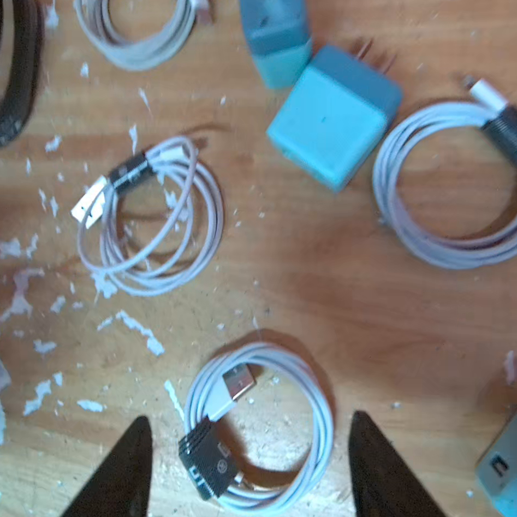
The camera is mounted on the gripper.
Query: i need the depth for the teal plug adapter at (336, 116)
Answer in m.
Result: 0.153
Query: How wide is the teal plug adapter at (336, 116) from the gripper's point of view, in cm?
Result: 4.2
